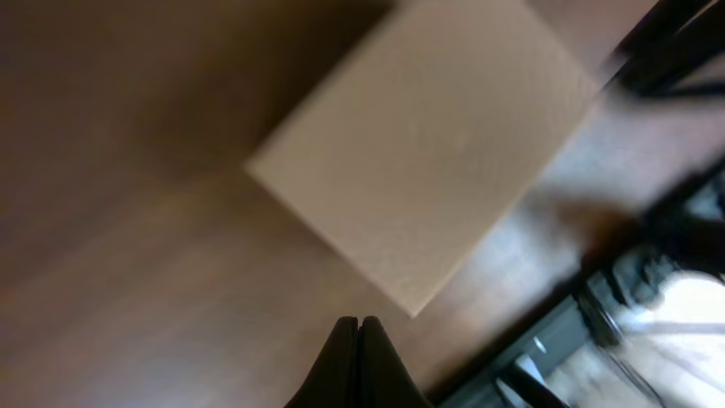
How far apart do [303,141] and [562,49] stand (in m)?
0.179

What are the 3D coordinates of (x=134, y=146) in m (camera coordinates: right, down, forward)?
(-0.178, -0.045, 0.281)

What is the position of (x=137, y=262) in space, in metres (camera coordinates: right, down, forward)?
(-0.182, 0.046, 0.293)

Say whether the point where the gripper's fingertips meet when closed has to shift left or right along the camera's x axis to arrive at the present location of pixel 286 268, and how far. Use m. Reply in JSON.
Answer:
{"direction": "left", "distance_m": 0.068}

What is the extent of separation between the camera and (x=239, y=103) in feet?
0.976

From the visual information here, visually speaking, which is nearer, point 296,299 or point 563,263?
point 296,299

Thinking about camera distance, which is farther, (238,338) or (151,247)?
(238,338)

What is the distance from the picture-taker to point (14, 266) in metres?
0.271

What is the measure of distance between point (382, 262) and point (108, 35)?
0.259 metres

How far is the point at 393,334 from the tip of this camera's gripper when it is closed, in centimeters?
28.6

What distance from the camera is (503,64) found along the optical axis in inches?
9.14

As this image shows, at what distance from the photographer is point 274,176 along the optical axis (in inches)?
8.31

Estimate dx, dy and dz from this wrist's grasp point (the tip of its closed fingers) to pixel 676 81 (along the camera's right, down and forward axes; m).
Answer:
(0.101, -0.074, 0.022)

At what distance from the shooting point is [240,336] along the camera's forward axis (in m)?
0.324

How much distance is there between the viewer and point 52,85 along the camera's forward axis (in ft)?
0.861

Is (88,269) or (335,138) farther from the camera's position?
(88,269)

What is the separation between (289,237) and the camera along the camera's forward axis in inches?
12.72

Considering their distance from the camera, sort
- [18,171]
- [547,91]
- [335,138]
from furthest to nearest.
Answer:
[18,171], [547,91], [335,138]

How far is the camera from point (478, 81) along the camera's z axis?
23.0 cm

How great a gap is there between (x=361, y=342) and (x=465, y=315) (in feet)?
1.100

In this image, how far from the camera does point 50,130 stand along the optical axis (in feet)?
0.872

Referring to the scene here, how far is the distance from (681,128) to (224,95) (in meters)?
0.506

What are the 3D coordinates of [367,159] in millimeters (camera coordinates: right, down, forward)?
(2, -27, 220)

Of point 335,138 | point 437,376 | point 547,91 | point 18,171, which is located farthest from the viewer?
point 437,376

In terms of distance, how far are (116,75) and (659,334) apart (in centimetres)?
60.7

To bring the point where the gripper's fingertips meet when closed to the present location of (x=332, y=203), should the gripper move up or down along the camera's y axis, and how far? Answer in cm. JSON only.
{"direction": "up", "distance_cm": 3.5}

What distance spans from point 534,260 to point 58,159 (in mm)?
441
